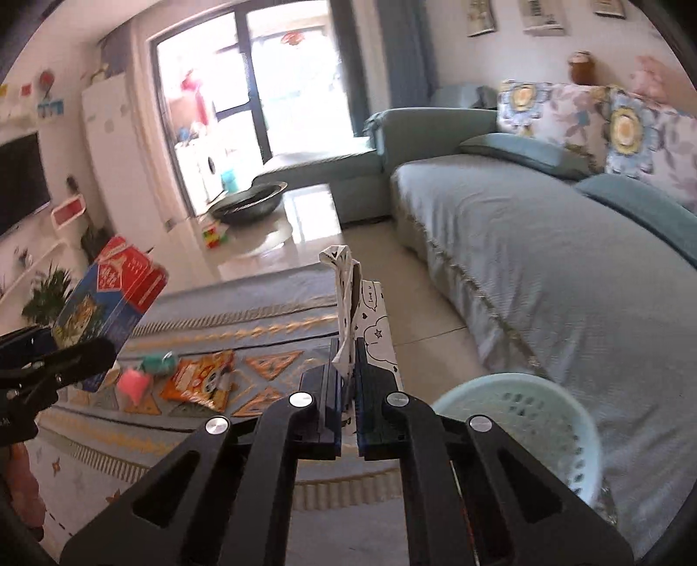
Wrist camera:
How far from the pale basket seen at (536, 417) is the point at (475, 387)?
Roughly 12.9cm
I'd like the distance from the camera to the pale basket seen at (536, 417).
Roughly 28.9cm
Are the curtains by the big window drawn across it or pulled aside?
Pulled aside
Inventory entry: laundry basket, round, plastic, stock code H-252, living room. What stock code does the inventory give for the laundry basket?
H-252
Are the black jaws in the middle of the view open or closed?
Closed, or nearly so
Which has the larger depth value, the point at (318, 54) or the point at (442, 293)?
The point at (318, 54)
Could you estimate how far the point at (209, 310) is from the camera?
Roughly 43.1cm
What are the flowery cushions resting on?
The sofa
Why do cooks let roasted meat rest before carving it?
Resting helps the meat hold on to its juices when it is cut.
